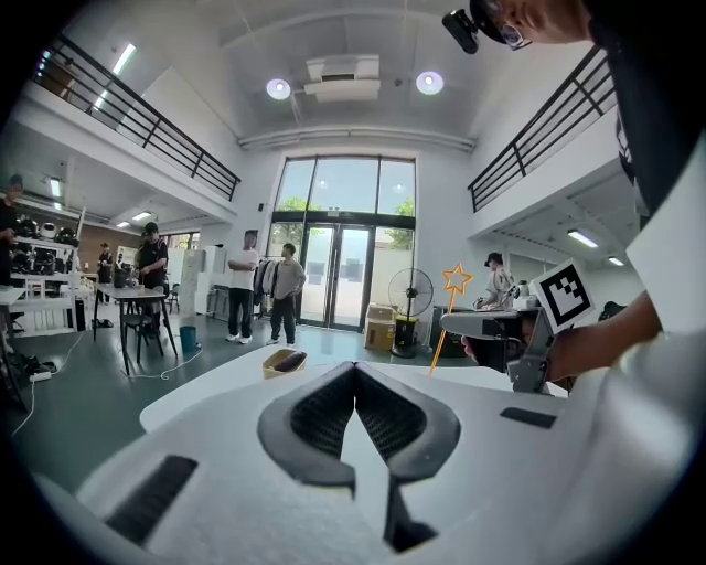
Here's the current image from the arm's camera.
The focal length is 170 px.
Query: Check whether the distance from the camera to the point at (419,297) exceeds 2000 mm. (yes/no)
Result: yes
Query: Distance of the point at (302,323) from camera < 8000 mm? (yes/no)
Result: yes
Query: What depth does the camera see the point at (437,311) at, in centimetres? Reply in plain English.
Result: The distance from the camera to the point at (437,311) is 287.4 cm.
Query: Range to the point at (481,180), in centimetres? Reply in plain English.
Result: The estimated depth of the point at (481,180) from the camera is 303.0 cm.
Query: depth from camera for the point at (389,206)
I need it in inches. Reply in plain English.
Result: The distance from the camera to the point at (389,206) is 154.0 in.
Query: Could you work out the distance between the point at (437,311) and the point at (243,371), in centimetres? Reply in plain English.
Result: The vector from the point at (437,311) to the point at (243,371) has a length of 309.9 cm.
